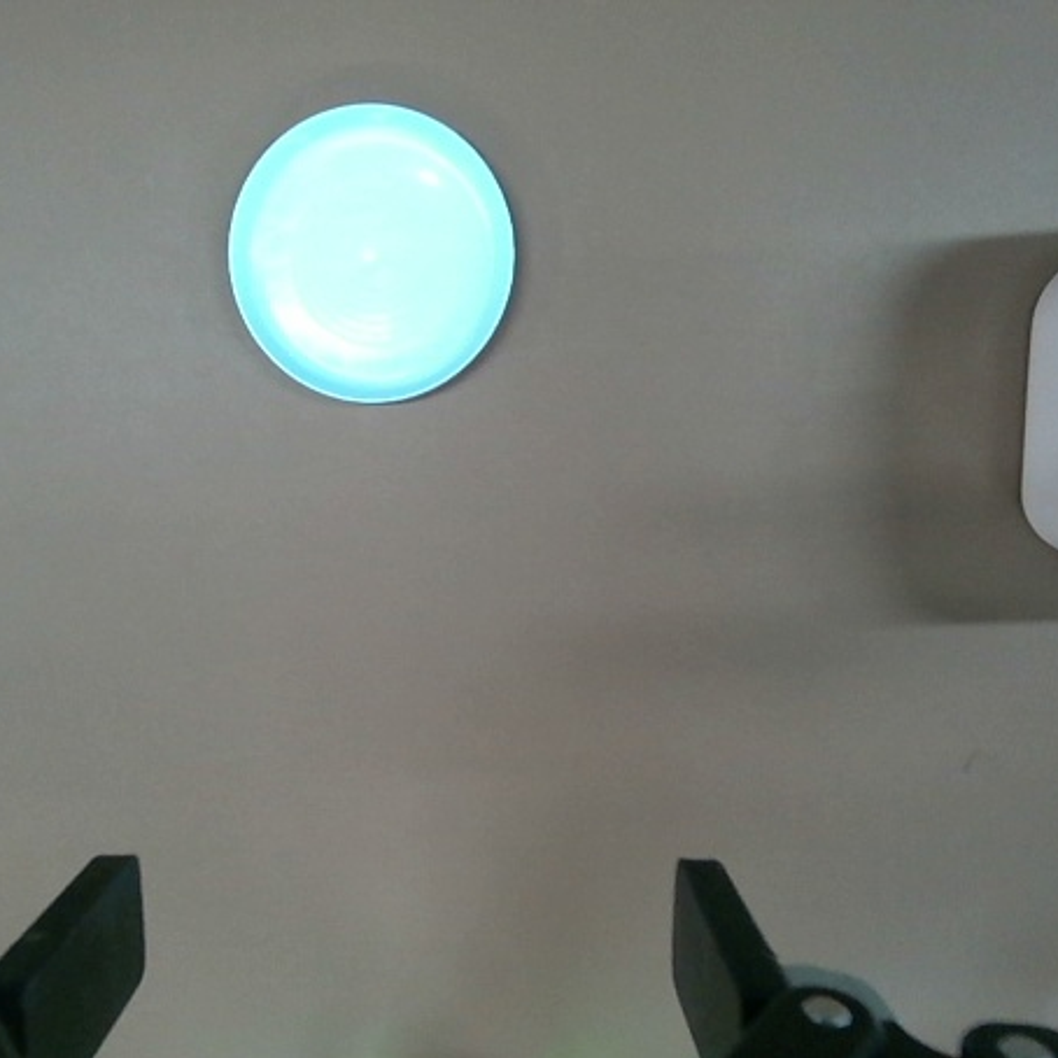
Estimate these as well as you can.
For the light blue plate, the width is 7.2 inches.
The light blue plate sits 23.1 inches from the camera.
